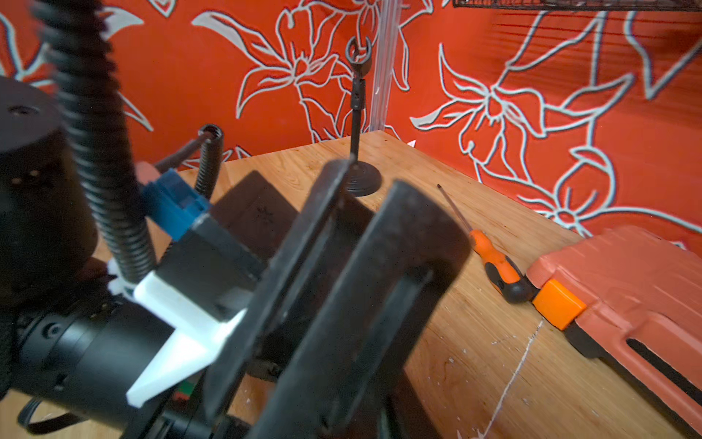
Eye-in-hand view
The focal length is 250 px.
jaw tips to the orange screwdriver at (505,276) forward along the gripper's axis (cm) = 16.4
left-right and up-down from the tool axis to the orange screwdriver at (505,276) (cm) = 18.7 right, 10.0 down
